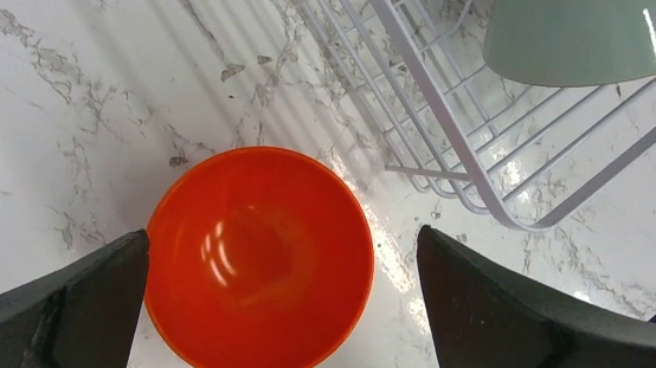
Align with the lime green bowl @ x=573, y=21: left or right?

right

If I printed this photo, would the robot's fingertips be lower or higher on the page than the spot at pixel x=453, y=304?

higher

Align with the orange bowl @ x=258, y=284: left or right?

left

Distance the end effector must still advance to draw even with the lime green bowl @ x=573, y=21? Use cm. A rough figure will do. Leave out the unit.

11

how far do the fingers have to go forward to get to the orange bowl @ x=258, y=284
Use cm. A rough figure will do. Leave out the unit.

4

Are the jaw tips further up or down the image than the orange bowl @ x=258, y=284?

up

